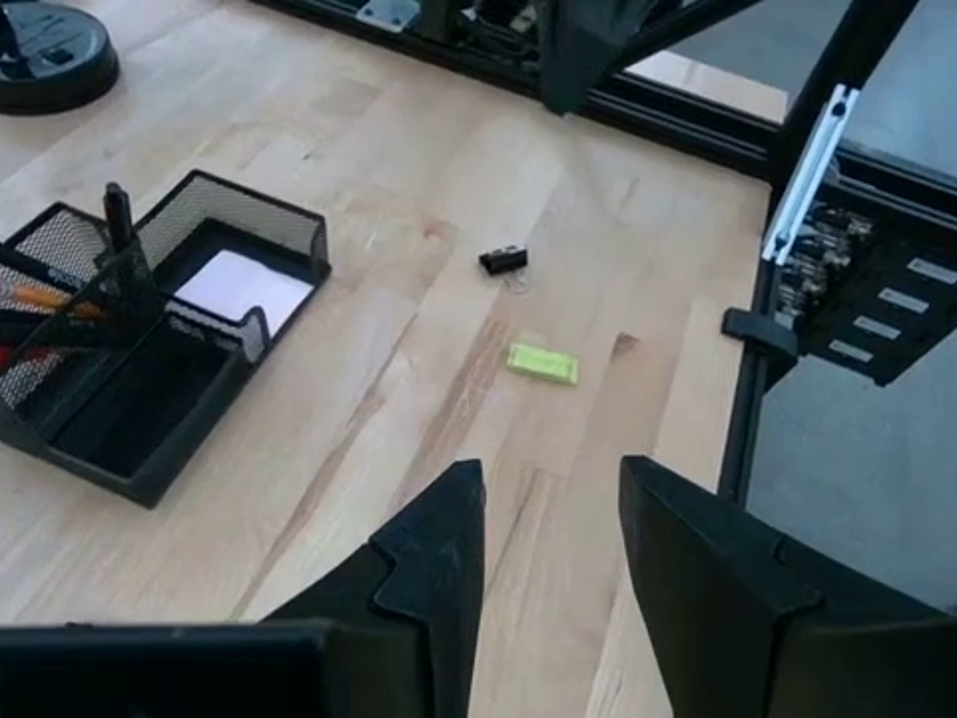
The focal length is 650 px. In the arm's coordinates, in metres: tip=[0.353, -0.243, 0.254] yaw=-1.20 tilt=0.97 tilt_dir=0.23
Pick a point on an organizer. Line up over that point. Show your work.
Organizer: pixel (112, 407)
Spot straight below the gripper: (407, 697)
Offset right in the image ≈ -0.185 m
Offset up in the image ≈ 0.148 m
Image right, in the arm's axes = (cos(yaw), sin(yaw)) = (cos(-1.20), sin(-1.20)) = (0.362, -0.932)
Image up, in the arm's axes = (-sin(yaw), cos(yaw)) = (0.932, 0.362)
Move = offset right * image right + offset up * image up = -0.185 * (0.362, -0.932) + 0.148 * (0.932, 0.362) = (0.071, 0.226) m
Goal = tip + move = (0.353, -0.243) + (0.071, 0.226) = (0.424, -0.017) m
Distance to move = sqrt(0.071^2 + 0.226^2) = 0.237 m
Already lined up (within 0.02 m)? 0.237 >= 0.02, so no
